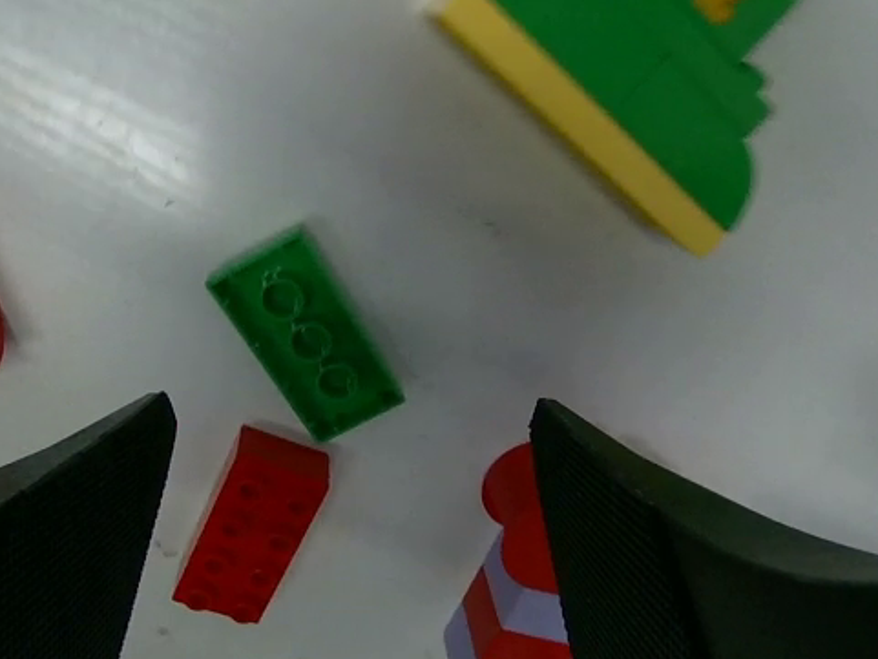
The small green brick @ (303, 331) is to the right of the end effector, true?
no
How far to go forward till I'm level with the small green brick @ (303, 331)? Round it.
The small green brick @ (303, 331): 2in.
